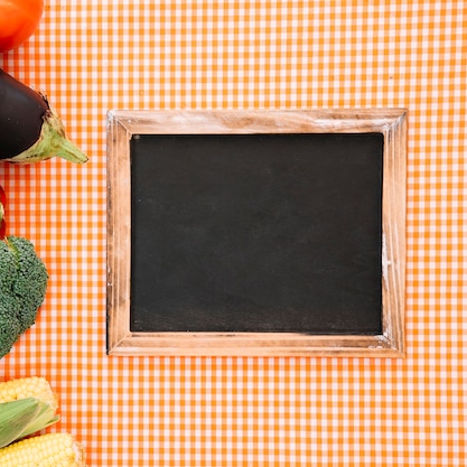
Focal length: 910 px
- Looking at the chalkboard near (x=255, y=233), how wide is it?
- Approximately 9.9 inches
